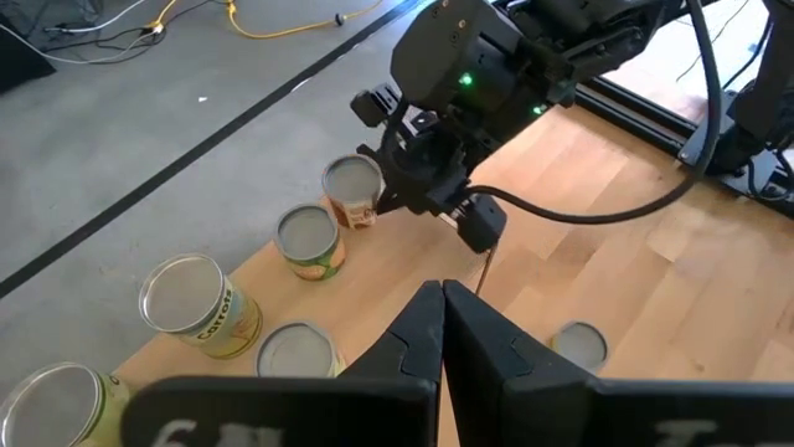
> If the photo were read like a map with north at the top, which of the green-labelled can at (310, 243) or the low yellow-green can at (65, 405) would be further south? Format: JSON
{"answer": "the low yellow-green can"}
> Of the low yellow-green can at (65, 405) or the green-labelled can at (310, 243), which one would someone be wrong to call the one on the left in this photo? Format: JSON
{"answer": "the green-labelled can"}
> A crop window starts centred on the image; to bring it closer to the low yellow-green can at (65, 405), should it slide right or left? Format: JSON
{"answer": "left"}
